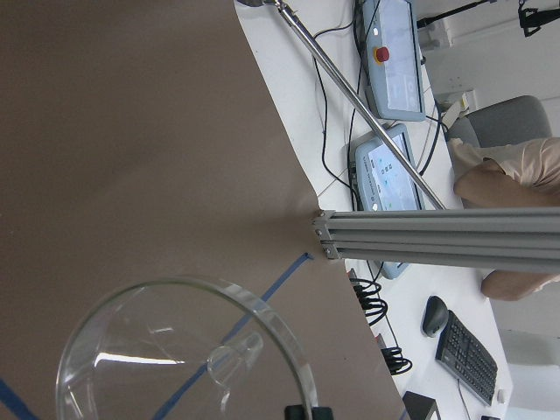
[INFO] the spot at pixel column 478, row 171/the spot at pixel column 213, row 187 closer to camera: spot at pixel column 213, row 187
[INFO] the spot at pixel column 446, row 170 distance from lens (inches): 44
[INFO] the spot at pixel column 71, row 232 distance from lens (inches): 14
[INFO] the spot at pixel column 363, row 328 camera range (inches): 26
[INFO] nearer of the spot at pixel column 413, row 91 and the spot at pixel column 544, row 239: spot at pixel column 544, row 239
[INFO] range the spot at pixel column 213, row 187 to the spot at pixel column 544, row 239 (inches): 13
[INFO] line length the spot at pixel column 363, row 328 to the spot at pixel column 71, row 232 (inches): 18
